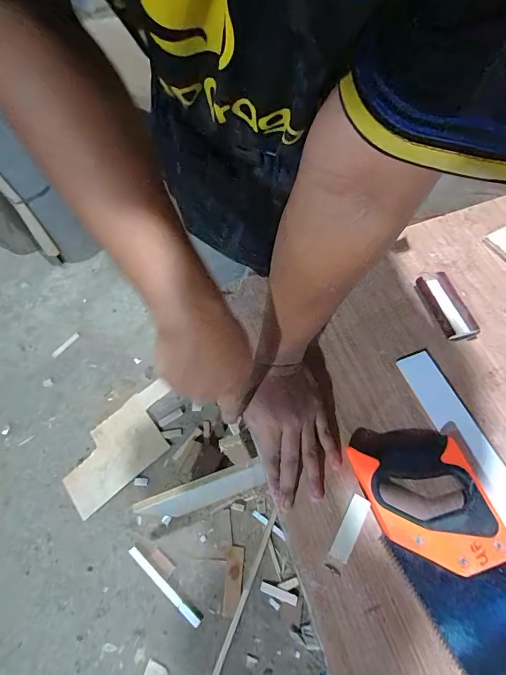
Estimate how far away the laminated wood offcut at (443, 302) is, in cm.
48.4
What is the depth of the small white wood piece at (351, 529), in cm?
38.3
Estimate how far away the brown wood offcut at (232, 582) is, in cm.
100.5
